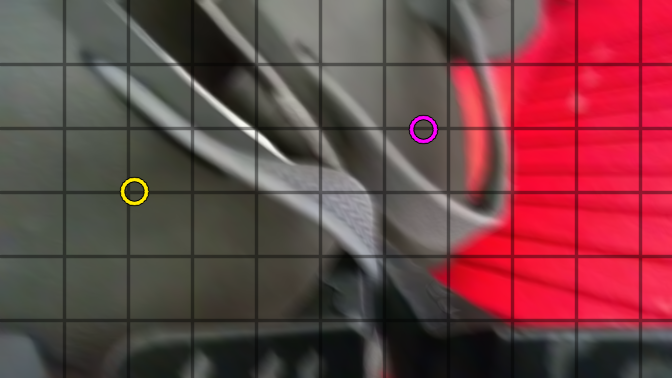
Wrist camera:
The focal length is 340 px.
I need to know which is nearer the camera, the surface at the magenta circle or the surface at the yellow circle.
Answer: The surface at the yellow circle is nearer the lens.
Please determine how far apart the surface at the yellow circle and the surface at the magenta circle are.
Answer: Somewhere around 131mm.
